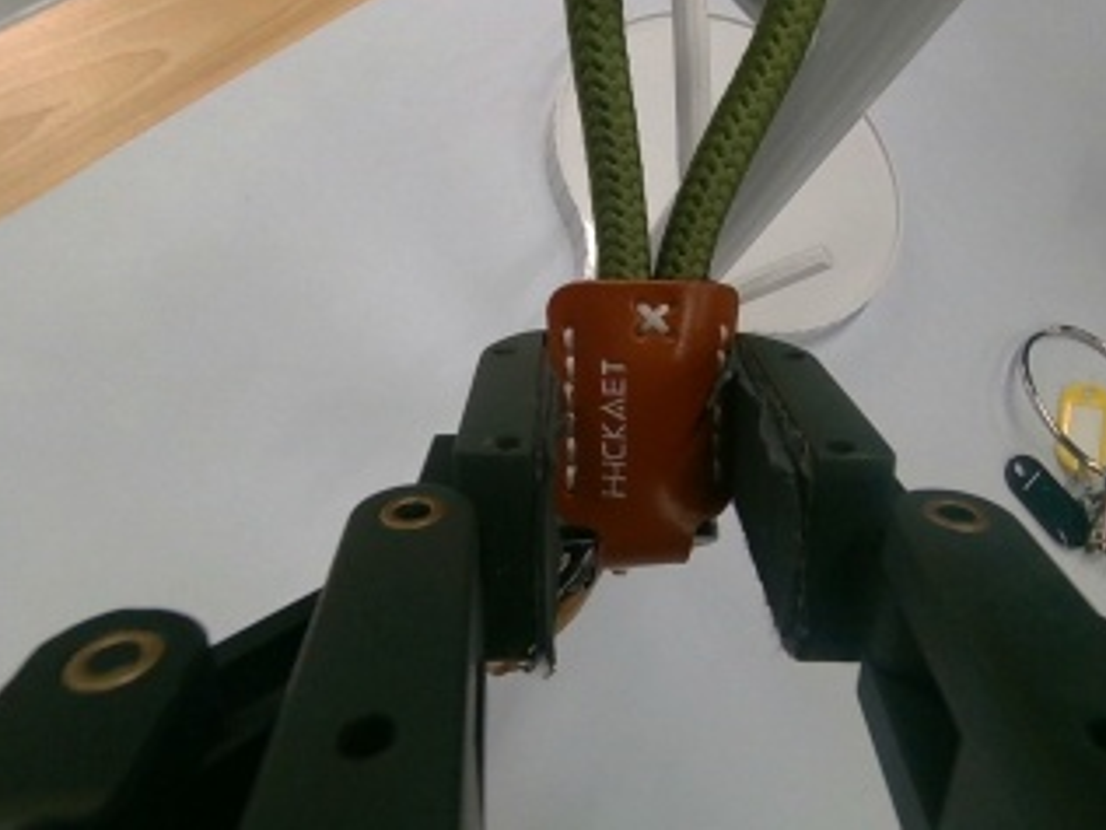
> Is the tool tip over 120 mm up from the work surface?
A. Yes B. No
A
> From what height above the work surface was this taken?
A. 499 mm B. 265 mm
B
